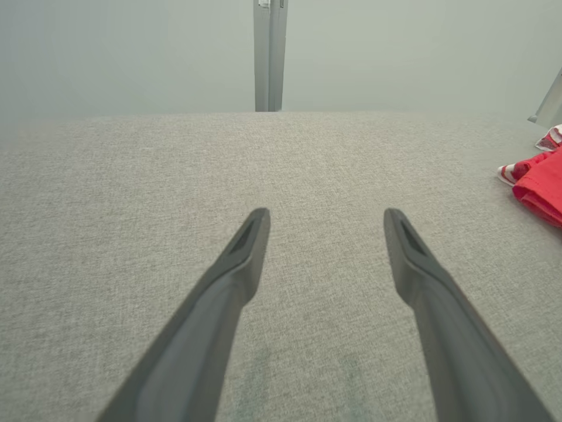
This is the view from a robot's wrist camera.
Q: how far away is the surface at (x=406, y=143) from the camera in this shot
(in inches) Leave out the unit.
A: 13.3
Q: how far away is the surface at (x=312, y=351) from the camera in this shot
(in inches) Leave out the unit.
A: 6.1
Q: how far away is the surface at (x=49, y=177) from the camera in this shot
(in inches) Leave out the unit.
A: 10.0
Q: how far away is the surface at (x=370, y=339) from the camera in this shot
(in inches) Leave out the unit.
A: 6.4
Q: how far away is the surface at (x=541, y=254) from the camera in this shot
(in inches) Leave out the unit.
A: 8.3
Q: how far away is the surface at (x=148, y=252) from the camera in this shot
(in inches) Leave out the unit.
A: 7.8
